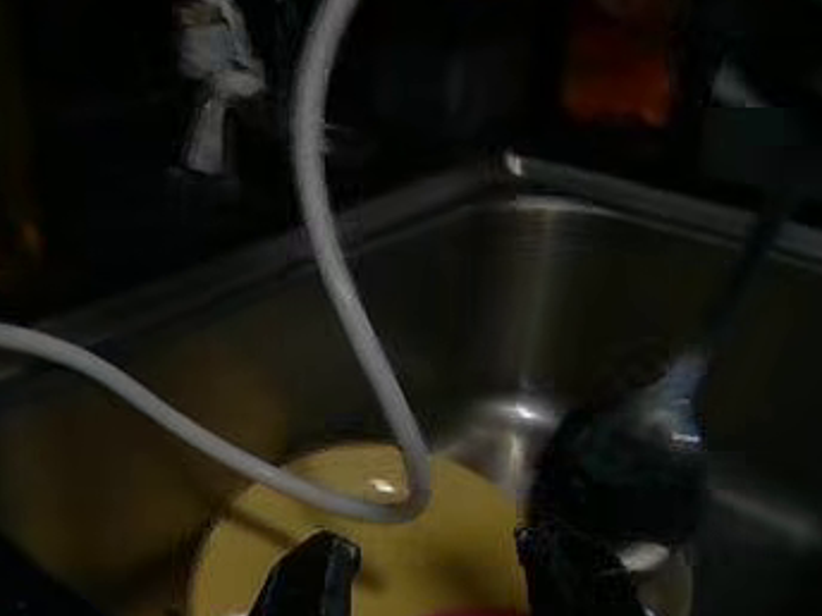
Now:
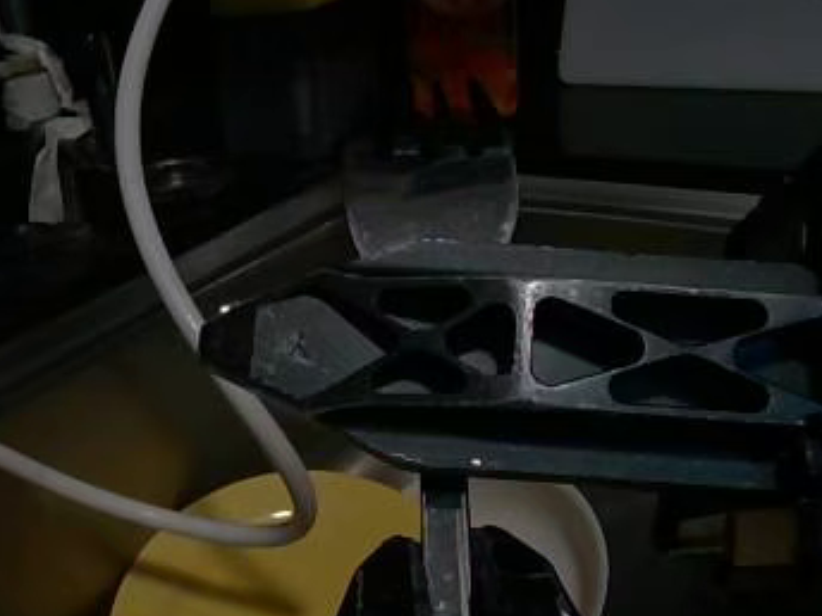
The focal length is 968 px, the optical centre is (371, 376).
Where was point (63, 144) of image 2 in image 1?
[232, 98]
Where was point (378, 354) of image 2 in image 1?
moved
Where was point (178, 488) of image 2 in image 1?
[280, 445]
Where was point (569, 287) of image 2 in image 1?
moved
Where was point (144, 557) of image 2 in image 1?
[237, 505]
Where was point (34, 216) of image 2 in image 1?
[194, 163]
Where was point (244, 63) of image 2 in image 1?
[408, 36]
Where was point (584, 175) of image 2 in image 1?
[727, 202]
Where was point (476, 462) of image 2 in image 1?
moved
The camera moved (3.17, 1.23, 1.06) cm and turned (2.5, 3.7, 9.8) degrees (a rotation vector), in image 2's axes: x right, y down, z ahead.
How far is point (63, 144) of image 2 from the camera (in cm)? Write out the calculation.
Same point in image 1: (232, 98)
Lens distortion: small
With the camera's turn undone = (232, 98) rotated by (-2.5, -3.7, -9.8) degrees = (128, 173)
Parallax in x = 128 - 63 = 65 px
Pixels from centre = 128 - 371 = -243 px
Depth = (focal length * move right - pixels from centre * move ahead) / parallax = (968 * 3.17 - (-243) * 1.06) / 65 = (3068.56 - (-257.58)) / 65 = 3326.14 / 65 = 51.2 cm
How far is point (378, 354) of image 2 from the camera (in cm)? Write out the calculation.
Same point in image 1: it moved, so can't triangulate
Depth ≈ 11.5 cm
